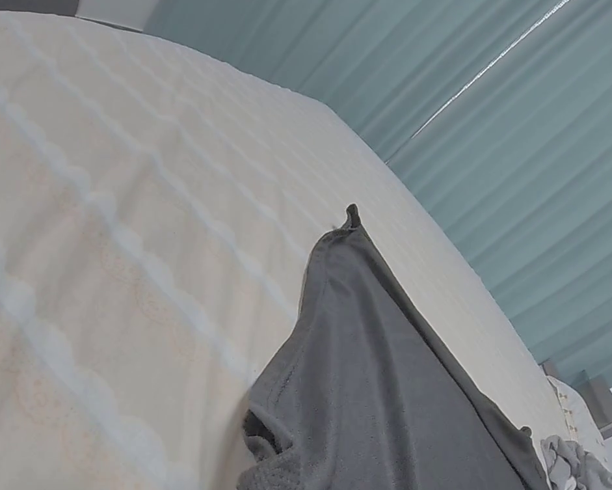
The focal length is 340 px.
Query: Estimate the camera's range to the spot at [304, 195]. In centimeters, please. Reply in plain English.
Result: That's 43.0 centimetres.
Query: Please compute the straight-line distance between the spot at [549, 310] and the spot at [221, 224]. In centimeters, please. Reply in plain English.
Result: Approximately 181.0 centimetres.
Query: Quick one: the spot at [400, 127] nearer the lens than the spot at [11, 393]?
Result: No
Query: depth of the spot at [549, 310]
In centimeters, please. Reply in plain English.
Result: 150.0 centimetres, roughly.
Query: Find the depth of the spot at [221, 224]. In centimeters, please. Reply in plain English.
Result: I'd say 25.9 centimetres.
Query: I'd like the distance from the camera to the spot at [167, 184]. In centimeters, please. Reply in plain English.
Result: About 24.8 centimetres from the camera.
